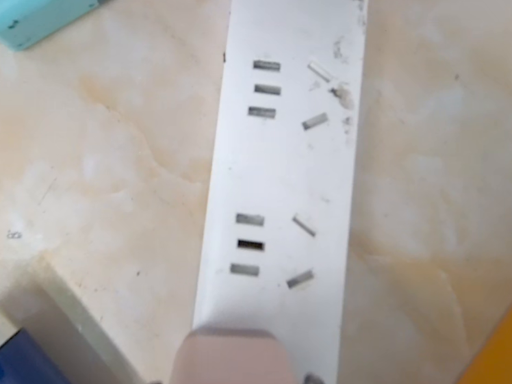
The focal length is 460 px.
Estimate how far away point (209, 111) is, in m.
0.155
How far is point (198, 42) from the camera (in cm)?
15.7
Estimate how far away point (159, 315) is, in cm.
14.6
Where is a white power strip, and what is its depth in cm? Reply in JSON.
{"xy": [272, 279], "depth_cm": 12.1}
